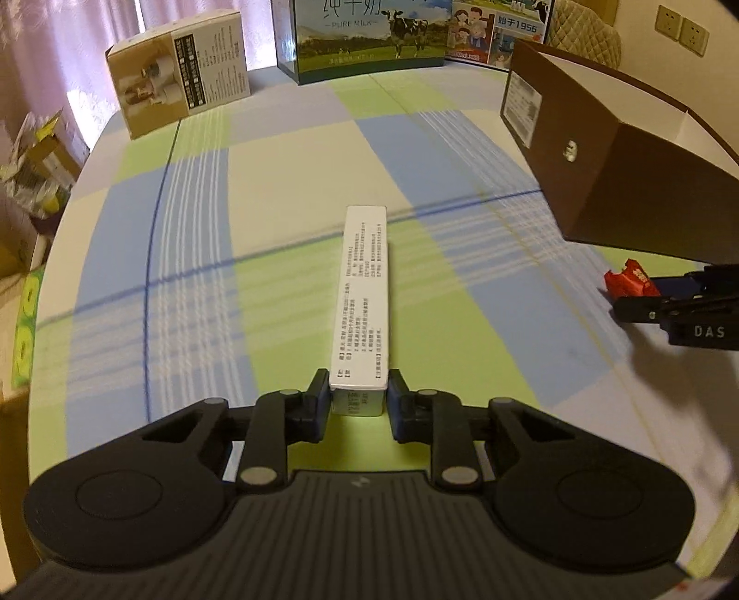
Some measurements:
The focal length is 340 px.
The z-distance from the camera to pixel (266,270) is 235 millimetres.
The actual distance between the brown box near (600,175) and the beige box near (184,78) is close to 473 millimetres.
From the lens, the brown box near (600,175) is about 201 millimetres away.
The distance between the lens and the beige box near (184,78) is 341 millimetres.
